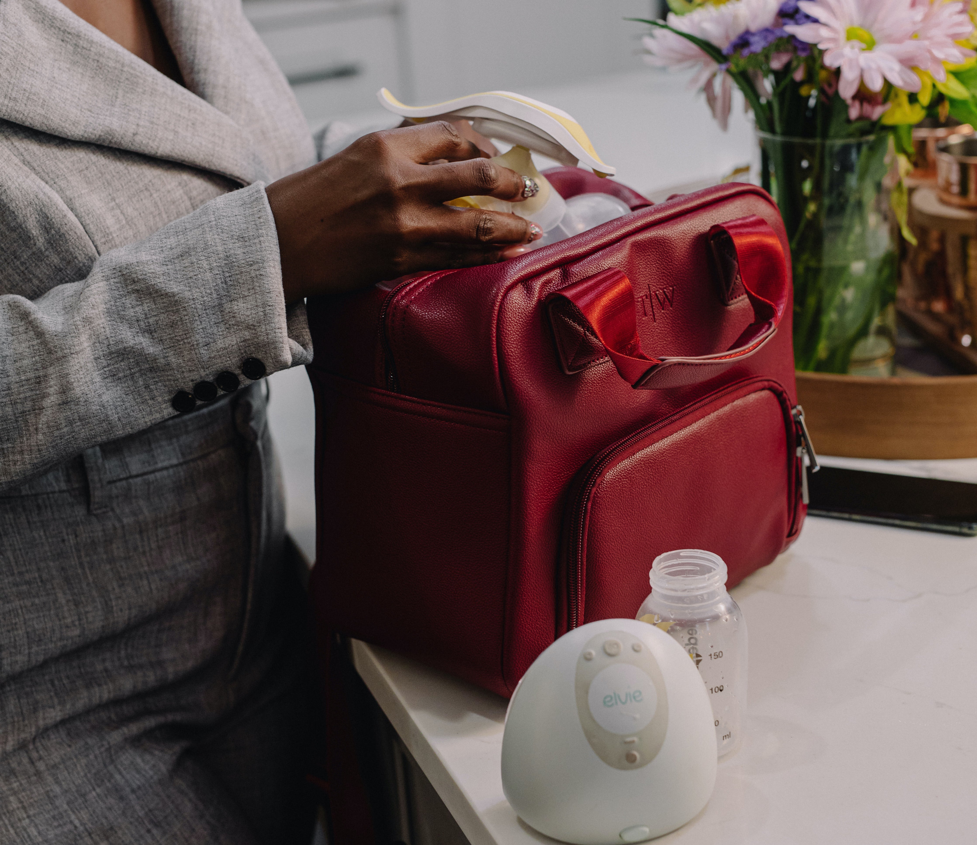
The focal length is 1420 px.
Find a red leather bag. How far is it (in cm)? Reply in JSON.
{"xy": [555, 431], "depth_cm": 81.6}
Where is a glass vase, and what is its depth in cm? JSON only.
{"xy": [837, 249], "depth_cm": 111.7}
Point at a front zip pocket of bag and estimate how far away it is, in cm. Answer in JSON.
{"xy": [682, 499], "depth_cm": 87.5}
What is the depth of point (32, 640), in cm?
95.4
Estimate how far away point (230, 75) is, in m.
1.05
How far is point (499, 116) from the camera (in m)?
0.88
